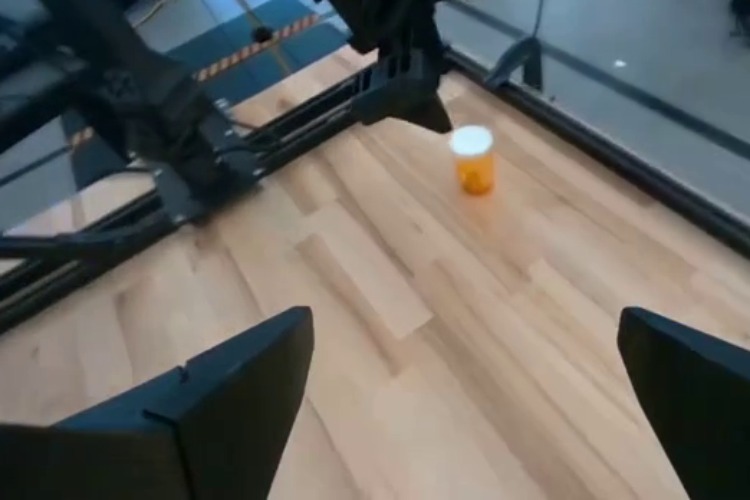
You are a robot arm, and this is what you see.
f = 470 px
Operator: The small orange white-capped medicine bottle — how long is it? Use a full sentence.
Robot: At full length, the small orange white-capped medicine bottle measures close to 7.3 cm.
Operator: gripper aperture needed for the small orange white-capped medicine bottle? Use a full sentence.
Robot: The physical width of the small orange white-capped medicine bottle comes out to 3.9 cm.
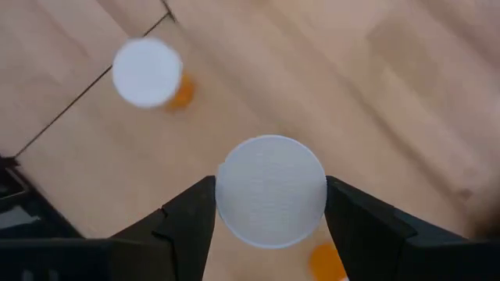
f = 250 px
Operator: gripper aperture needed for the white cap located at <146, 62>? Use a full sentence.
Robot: The physical width of the white cap located at <146, 62> comes out to 4.4 cm.
